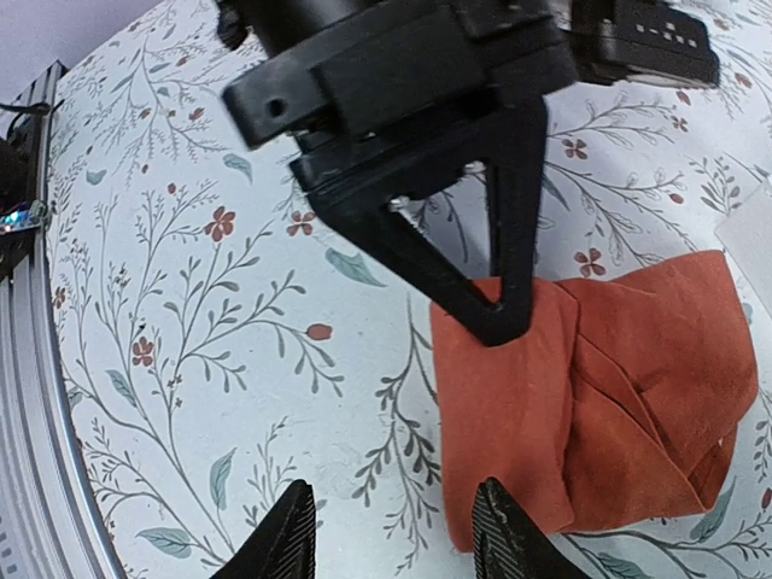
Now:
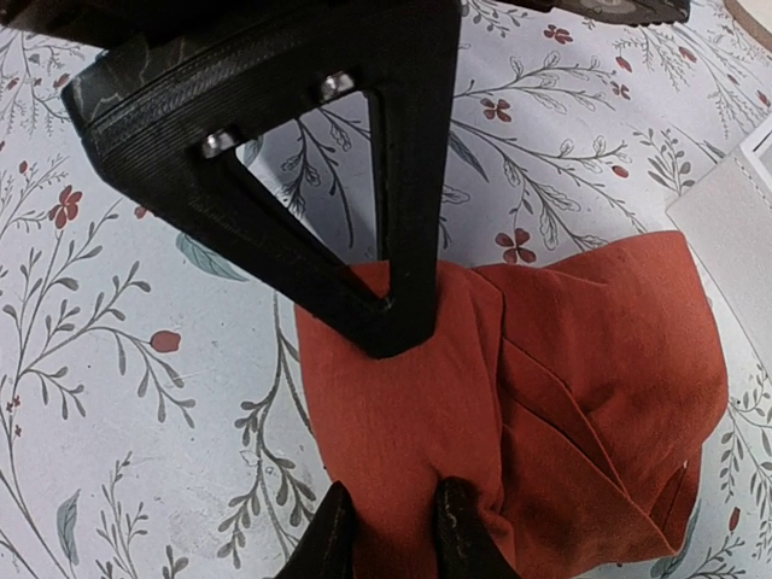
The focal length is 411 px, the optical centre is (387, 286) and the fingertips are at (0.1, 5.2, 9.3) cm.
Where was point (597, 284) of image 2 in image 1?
[650, 294]
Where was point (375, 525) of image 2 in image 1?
[477, 470]
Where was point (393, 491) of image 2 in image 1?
[491, 444]
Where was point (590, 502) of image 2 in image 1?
[639, 459]
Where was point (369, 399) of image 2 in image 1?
[481, 376]
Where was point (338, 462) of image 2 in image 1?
[454, 423]
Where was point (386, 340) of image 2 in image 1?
[496, 333]
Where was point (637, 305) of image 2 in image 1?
[681, 311]
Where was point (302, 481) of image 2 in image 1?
[425, 438]
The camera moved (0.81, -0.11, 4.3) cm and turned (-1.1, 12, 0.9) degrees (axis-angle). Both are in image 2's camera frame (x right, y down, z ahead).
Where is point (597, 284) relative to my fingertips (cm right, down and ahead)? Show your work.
Match in image 1: (650, 294)
Lens distortion: too large to triangulate
Depth by eye ≈ 11.3 cm
Right of the camera ≈ 6.3 cm
Down from the camera ≈ -0.1 cm
Offset = (right, down, depth) - fingertips = (6.3, -0.1, 11.3) - (0.1, 5.2, 9.3) = (6.2, -5.3, 2.0) cm
Between the fingers? no
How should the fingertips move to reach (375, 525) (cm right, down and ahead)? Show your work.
Match in image 1: (477, 470)
Lens distortion: too large to triangulate
Depth by eye ≈ 8.5 cm
Right of the camera ≈ -0.3 cm
Down from the camera ≈ 5.6 cm
Offset = (right, down, depth) - fingertips = (-0.3, 5.6, 8.5) - (0.1, 5.2, 9.3) = (-0.4, 0.4, -0.8) cm
Between the fingers? yes
